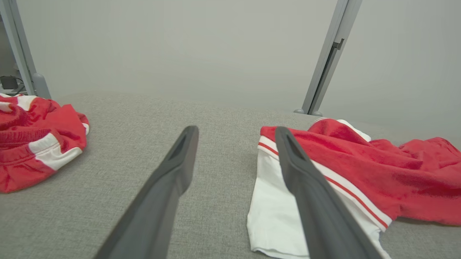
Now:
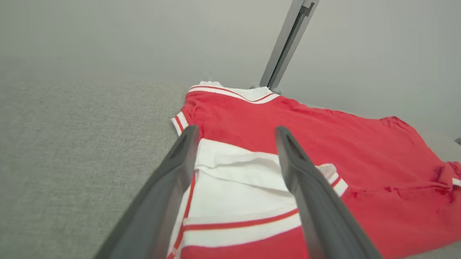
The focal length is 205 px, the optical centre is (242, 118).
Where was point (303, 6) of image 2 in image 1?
[334, 42]
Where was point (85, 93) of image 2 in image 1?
[192, 111]
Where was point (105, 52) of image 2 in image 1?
[182, 89]
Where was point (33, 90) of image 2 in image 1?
[163, 110]
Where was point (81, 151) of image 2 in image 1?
[200, 139]
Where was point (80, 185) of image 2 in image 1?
[205, 154]
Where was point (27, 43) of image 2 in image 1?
[130, 85]
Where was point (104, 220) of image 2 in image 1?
[221, 170]
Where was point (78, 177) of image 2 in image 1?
[203, 151]
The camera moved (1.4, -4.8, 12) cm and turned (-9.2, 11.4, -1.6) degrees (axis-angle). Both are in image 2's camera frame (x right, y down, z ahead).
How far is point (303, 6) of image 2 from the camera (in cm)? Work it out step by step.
Match in image 1: (334, 42)
Lens distortion: small
Without the rotation = (334, 42) rotated by (9.2, -11.4, 1.6) degrees = (296, 11)
Disparity in x = 296 - 303 = -7 px, too small to triangulate
Depth by eye ≈ 53.3 cm
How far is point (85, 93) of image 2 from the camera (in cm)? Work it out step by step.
Match in image 1: (192, 111)
Lens distortion: small
Without the rotation = (192, 111) rotated by (9.2, -11.4, 1.6) degrees = (145, 74)
Disparity in x = 145 - 85 = 60 px
Pixels from centre = 145 - 242 = -97 px
Depth = (focal length * move right - pixels from centre * move ahead) / disparity = (205 * 1.4 - (-97) * 12) / 60 = (287 - (-1164)) / 60 = 1451 / 60 = 24.2 cm
